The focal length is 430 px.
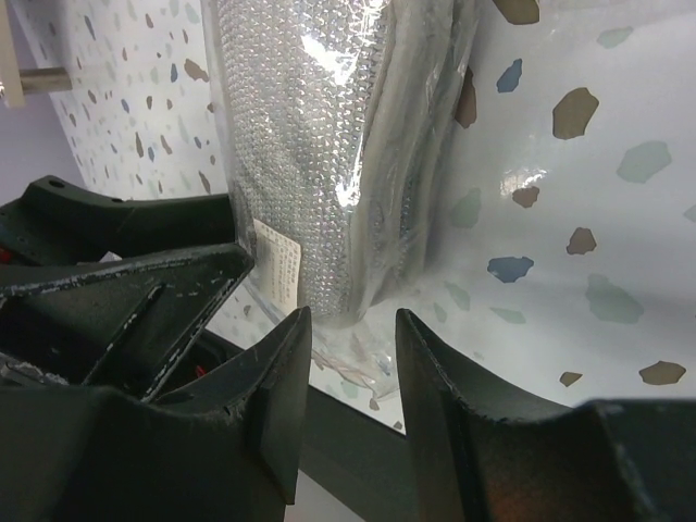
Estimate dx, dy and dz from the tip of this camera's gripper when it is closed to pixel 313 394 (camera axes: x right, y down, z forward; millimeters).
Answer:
(-32, 80, 180)

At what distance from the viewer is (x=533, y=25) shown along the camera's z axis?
130mm

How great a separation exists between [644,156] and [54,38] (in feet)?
1.89

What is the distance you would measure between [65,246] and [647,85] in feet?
0.83

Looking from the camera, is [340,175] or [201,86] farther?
[201,86]

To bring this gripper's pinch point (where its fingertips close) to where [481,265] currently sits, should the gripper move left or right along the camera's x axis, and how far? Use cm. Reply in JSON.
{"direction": "right", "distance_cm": 5.3}

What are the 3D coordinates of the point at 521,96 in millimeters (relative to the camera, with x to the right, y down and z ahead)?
(54, -57, 140)

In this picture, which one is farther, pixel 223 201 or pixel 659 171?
pixel 223 201

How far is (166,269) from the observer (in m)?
0.16

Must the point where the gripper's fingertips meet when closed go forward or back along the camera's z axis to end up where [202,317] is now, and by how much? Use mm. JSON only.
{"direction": "forward", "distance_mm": 23}

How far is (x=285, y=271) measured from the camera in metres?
0.17

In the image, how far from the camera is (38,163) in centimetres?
59.8

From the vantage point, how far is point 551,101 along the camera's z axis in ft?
0.44

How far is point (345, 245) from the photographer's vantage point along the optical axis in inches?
5.88

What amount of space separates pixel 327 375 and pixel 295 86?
0.21 meters

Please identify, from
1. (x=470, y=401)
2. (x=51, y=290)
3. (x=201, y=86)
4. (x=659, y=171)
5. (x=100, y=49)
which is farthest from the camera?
(x=100, y=49)

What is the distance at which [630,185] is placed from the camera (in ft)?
0.42

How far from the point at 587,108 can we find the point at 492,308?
0.09 metres

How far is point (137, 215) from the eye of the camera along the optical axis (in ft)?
0.75

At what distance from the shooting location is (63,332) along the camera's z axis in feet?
0.53

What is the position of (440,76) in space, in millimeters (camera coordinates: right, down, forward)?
(27, -62, 138)

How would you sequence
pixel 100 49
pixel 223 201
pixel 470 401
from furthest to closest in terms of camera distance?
pixel 100 49, pixel 223 201, pixel 470 401

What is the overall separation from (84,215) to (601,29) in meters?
0.24

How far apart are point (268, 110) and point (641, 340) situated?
0.15 meters

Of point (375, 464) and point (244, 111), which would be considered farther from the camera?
point (375, 464)

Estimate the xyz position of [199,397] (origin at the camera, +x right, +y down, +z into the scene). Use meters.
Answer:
(-0.027, 0.022, 0.072)

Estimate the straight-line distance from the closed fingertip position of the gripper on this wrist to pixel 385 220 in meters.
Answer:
0.04
